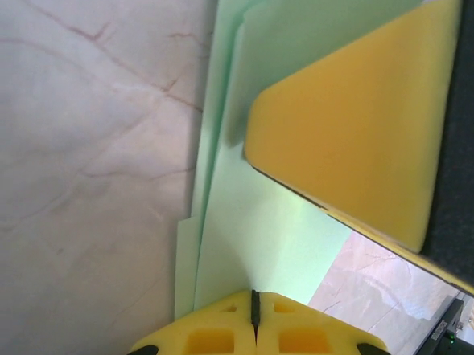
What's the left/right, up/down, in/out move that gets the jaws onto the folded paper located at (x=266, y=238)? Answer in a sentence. In gripper coordinates, the offset from the fingertips to the folded paper located at (x=266, y=238) is 0.1 inches to the right, 0.7 inches up and 0.4 inches forward.
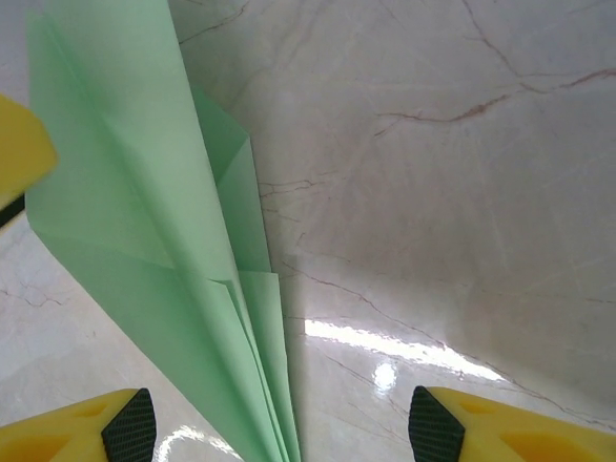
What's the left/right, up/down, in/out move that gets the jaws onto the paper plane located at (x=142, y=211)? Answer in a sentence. In gripper coordinates, the offset from the fingertips to the paper plane located at (x=142, y=211) is 2.0 inches to the left, 0.8 inches up and 2.9 inches forward.
